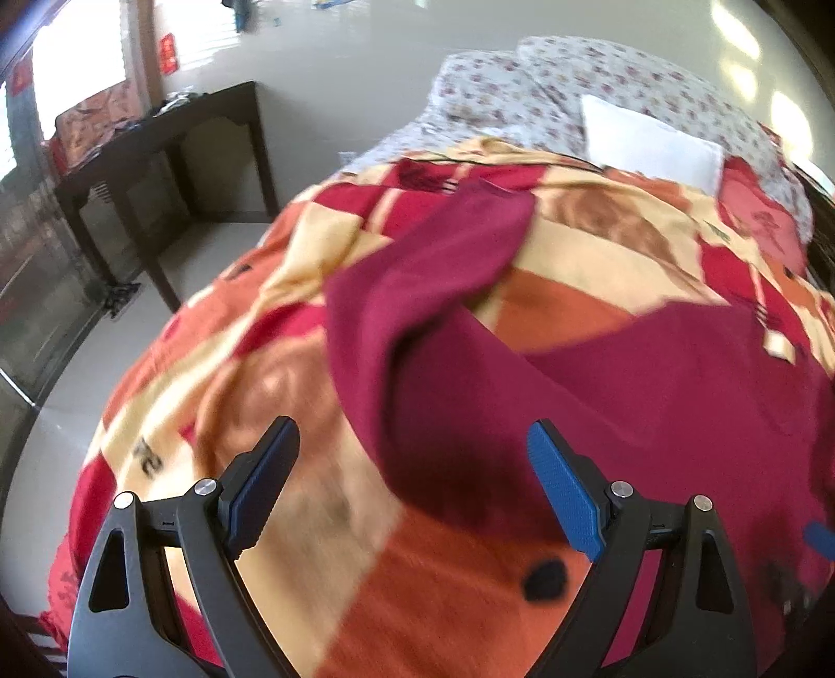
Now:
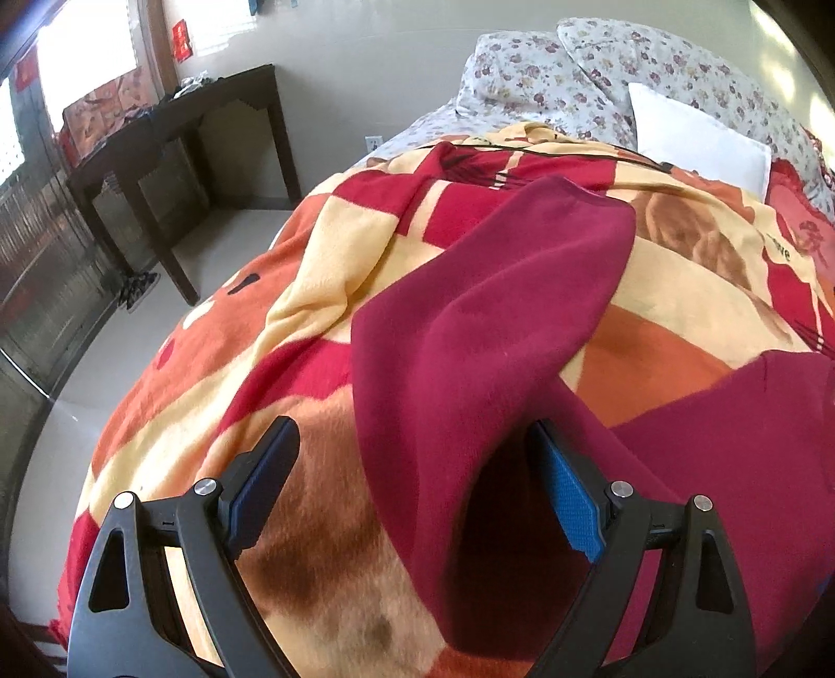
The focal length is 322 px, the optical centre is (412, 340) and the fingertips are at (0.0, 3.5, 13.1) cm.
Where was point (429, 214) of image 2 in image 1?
[386, 214]
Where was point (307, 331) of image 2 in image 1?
[291, 298]
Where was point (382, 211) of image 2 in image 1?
[350, 213]
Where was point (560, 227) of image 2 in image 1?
[479, 216]
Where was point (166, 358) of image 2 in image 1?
[173, 331]
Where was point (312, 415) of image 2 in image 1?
[295, 348]
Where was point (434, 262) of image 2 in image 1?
[386, 247]
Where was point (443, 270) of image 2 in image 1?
[392, 251]
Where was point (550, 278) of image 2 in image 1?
[465, 250]
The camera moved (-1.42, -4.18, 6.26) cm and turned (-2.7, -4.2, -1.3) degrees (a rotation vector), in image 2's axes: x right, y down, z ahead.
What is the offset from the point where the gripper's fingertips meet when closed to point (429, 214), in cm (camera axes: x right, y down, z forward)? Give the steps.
Match in image 1: (386, 214)
Lens distortion: too large to triangulate
Depth by eye ~ 21.7 cm
Right of the camera ~ 1.2 cm
Down from the camera ~ -9.1 cm
Offset = (right, down, depth) - fingertips = (1.2, -9.1, 21.7) - (0.0, 3.5, 13.1) = (1.2, -12.6, 8.6) cm
Between the fingers? no
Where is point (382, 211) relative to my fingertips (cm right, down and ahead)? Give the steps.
Match in image 1: (350, 213)
Lens distortion: too large to triangulate
Depth by eye ~ 21.6 cm
Right of the camera ~ -2.2 cm
Down from the camera ~ -9.2 cm
Offset = (right, down, depth) - fingertips = (-2.2, -9.2, 21.6) - (0.0, 3.5, 13.1) = (-2.2, -12.7, 8.5) cm
Between the fingers? no
